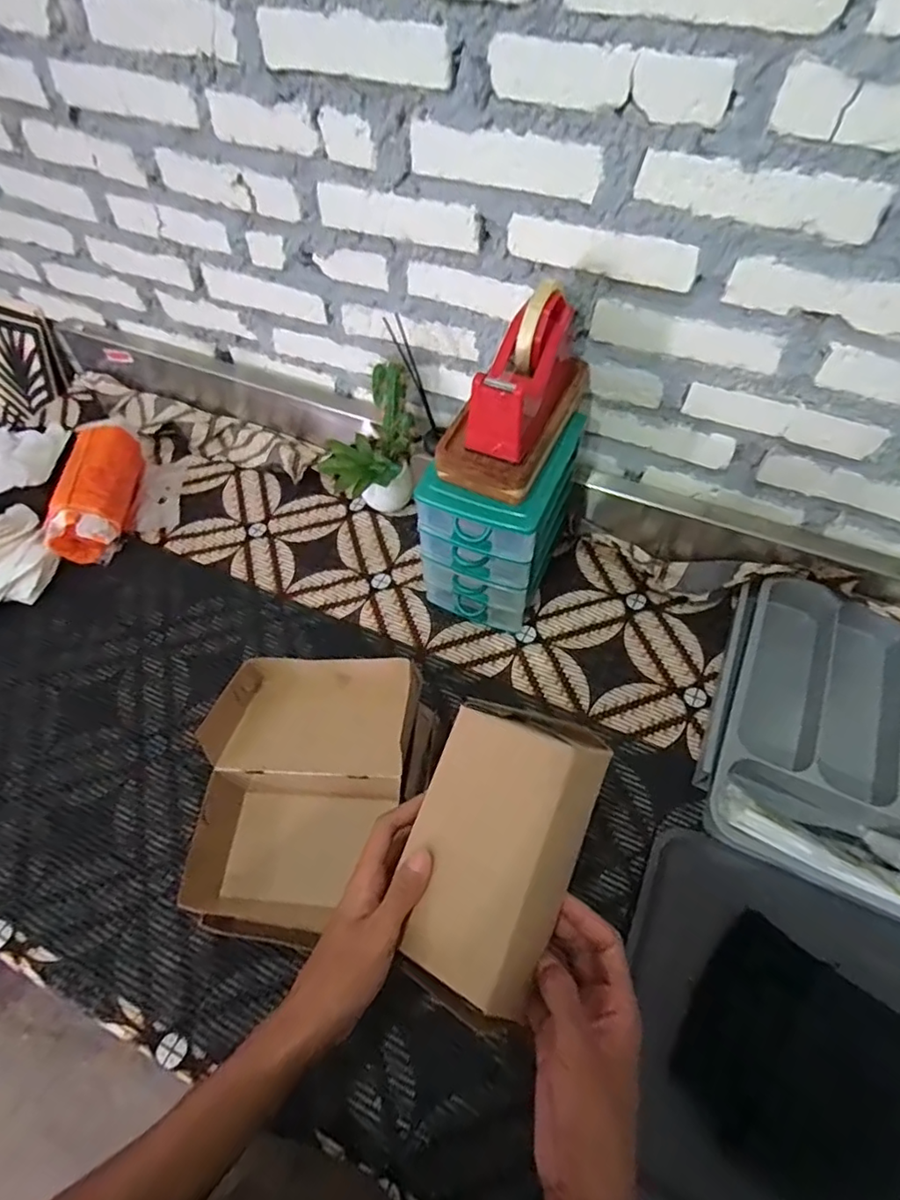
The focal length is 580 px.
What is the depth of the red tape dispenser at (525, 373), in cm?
55.7
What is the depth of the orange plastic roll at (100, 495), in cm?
81.7
